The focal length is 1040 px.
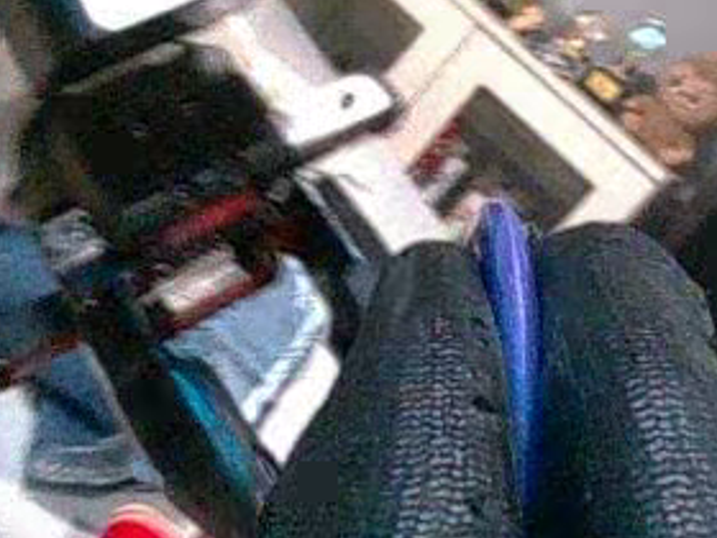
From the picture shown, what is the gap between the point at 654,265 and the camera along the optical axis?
8.3 cm

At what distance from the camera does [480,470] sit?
62 millimetres

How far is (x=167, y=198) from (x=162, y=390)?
35 millimetres

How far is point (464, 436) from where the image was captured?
63 mm

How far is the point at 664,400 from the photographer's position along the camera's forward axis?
6.6cm

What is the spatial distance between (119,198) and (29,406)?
26.2 centimetres

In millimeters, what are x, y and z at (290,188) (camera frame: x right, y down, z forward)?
(-13, -16, 205)

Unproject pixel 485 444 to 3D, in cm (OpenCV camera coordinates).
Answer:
(0.8, 1.0, 6.3)

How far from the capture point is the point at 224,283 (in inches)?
8.50

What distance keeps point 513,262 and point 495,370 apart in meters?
0.012

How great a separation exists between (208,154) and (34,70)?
35 mm

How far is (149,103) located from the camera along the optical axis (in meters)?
0.194

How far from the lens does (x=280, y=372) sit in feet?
1.984

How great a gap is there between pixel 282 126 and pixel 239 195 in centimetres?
1.6

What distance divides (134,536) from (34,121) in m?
0.224

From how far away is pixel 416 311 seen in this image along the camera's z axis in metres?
0.072

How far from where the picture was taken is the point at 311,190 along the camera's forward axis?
8.24 inches

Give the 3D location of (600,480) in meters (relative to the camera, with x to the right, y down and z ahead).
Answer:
(0.015, 0.013, 0.064)
